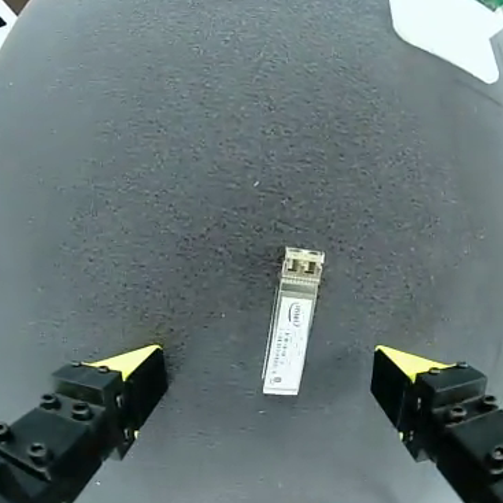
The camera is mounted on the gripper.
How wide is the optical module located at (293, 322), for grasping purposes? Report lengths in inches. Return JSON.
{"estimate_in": 0.6}

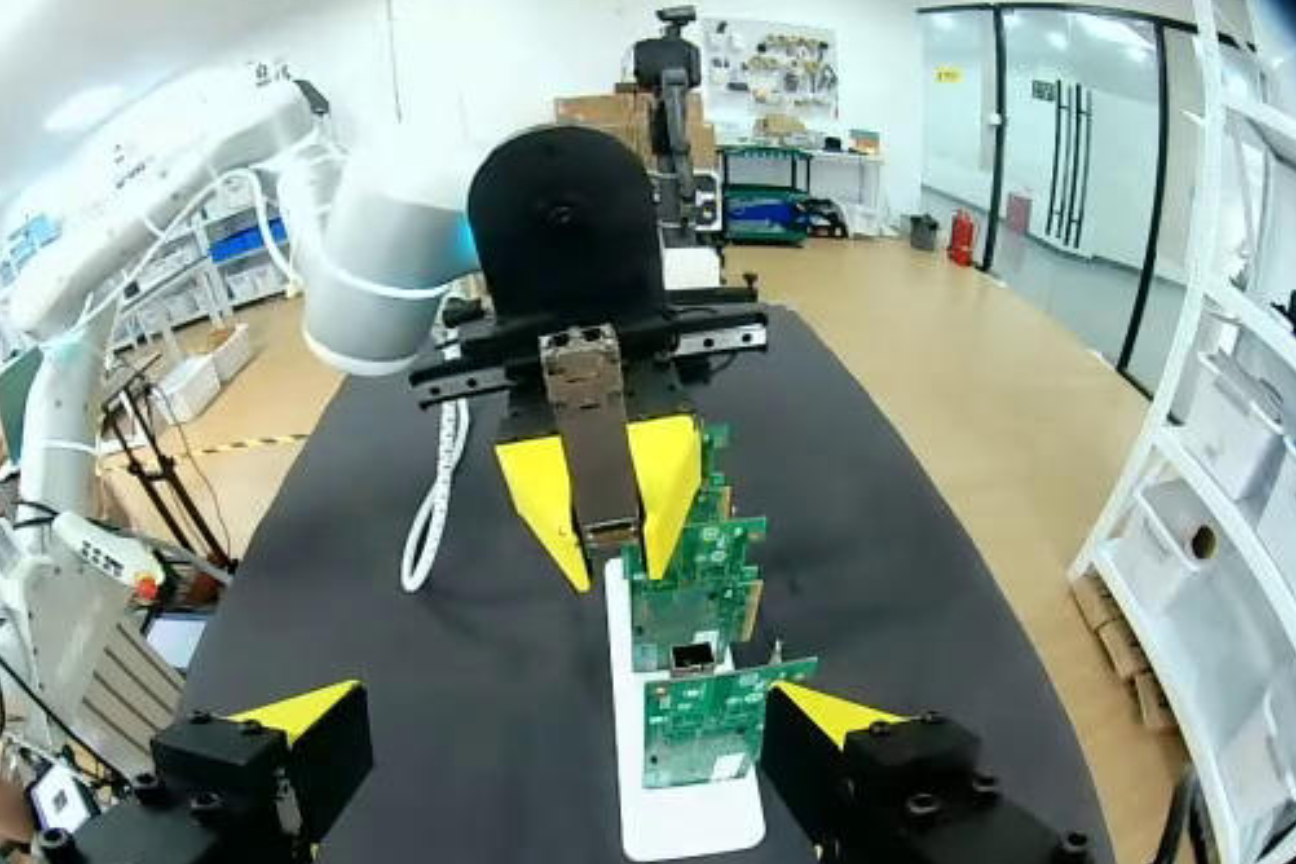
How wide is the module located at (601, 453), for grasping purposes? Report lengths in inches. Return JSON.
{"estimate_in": 0.5}

